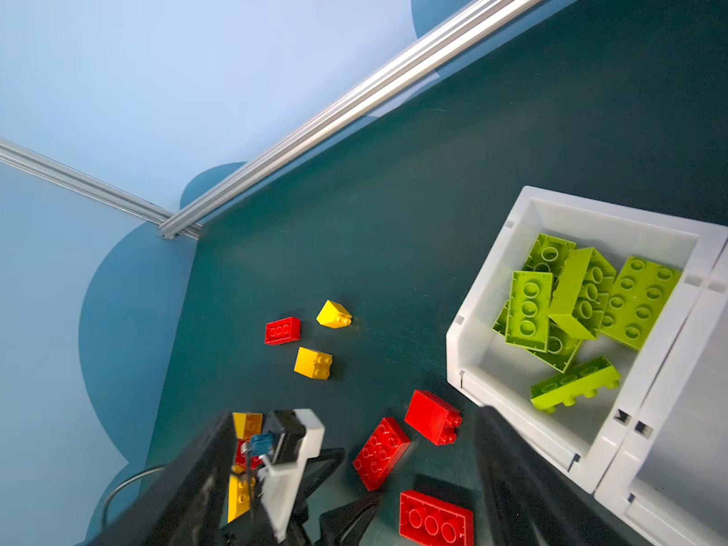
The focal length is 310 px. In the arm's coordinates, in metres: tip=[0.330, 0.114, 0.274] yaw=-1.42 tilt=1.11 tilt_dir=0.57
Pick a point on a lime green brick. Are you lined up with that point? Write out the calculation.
Lime green brick: at (645, 283)
Going straight down, the gripper lands at: (525, 425)
Error right in the picture ≈ 0.114 m
Error up in the picture ≈ 0.090 m
Picture right, in the arm's axes = (cos(yaw), sin(yaw)) = (cos(-1.42), sin(-1.42)) = (0.150, -0.989)
Picture up, in the arm's axes = (-sin(yaw), cos(yaw)) = (0.989, 0.150)
Move = error right * picture right + error up * picture up = 0.114 * (0.150, -0.989) + 0.090 * (0.989, 0.150) = (0.106, -0.099) m
Goal = tip + move = (0.330, 0.114) + (0.106, -0.099) = (0.436, 0.015) m
Distance to move = sqrt(0.106^2 + (-0.099)^2) = 0.145 m
Lined up (within 0.02 m)? 0.145 >= 0.02, so no
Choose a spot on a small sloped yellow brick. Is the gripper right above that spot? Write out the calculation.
Small sloped yellow brick: at (332, 317)
Going straight down, the gripper lands at: (525, 425)
Error right in the picture ≈ -0.200 m
Error up in the picture ≈ 0.127 m
Picture right, in the arm's axes = (cos(yaw), sin(yaw)) = (cos(-1.42), sin(-1.42)) = (0.150, -0.989)
Picture up, in the arm's axes = (-sin(yaw), cos(yaw)) = (0.989, 0.150)
Move = error right * picture right + error up * picture up = -0.200 * (0.150, -0.989) + 0.127 * (0.989, 0.150) = (0.096, 0.217) m
Goal = tip + move = (0.330, 0.114) + (0.096, 0.217) = (0.426, 0.331) m
Distance to move = sqrt(0.096^2 + 0.217^2) = 0.237 m
Lined up (within 0.02 m)? 0.237 >= 0.02, so no
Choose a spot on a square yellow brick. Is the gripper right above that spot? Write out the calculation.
Square yellow brick: at (311, 362)
Going straight down, the gripper lands at: (525, 425)
Error right in the picture ≈ -0.239 m
Error up in the picture ≈ 0.074 m
Picture right, in the arm's axes = (cos(yaw), sin(yaw)) = (cos(-1.42), sin(-1.42)) = (0.150, -0.989)
Picture up, in the arm's axes = (-sin(yaw), cos(yaw)) = (0.989, 0.150)
Move = error right * picture right + error up * picture up = -0.239 * (0.150, -0.989) + 0.074 * (0.989, 0.150) = (0.037, 0.247) m
Goal = tip + move = (0.330, 0.114) + (0.037, 0.247) = (0.367, 0.361) m
Distance to move = sqrt(0.037^2 + 0.247^2) = 0.250 m
Lined up (within 0.02 m)? 0.250 >= 0.02, so no
